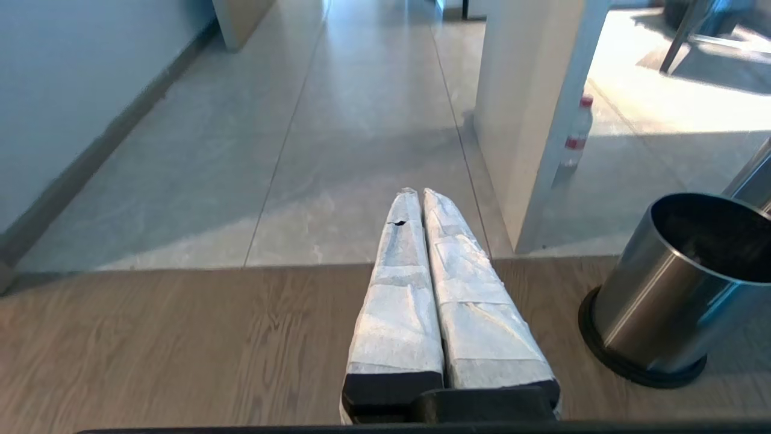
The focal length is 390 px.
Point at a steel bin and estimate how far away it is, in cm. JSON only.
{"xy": [675, 289], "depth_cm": 57.7}
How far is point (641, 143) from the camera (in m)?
1.280
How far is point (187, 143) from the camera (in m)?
1.366
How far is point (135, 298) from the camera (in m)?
0.894
